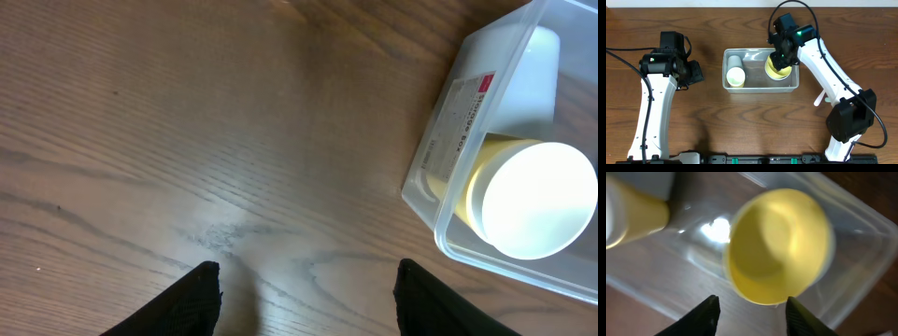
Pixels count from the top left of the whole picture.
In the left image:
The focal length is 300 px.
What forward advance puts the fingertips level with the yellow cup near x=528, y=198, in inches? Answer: Around 3.7 in.
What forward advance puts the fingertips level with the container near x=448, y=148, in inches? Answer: Around 5.4 in.
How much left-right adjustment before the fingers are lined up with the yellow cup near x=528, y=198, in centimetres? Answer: 14.6 cm right.
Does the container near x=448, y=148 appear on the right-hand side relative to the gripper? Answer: Yes.
